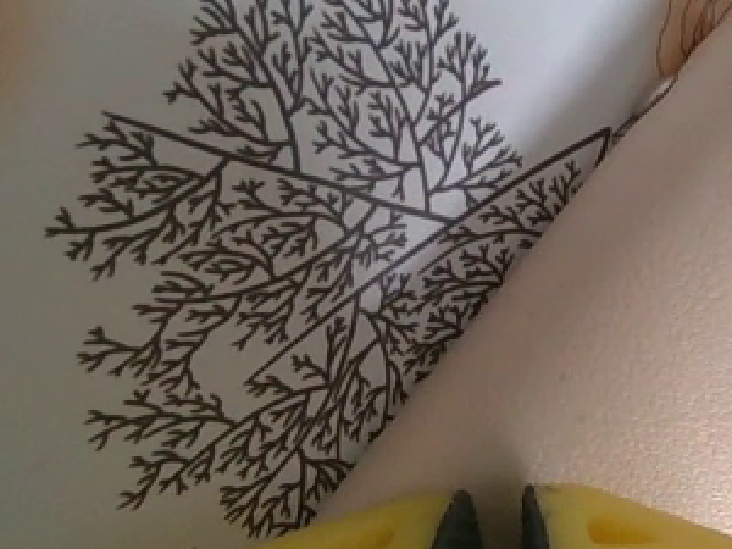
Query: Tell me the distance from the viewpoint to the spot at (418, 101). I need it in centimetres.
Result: About 9.5 centimetres.
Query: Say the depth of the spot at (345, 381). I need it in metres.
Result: About 0.100 metres.
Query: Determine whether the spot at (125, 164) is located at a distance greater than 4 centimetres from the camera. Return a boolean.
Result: True
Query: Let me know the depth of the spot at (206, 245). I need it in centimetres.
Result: About 8.8 centimetres.
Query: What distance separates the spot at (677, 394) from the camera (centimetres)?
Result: About 9.4 centimetres.
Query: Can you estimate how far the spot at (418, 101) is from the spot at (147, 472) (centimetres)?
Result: About 4.3 centimetres.
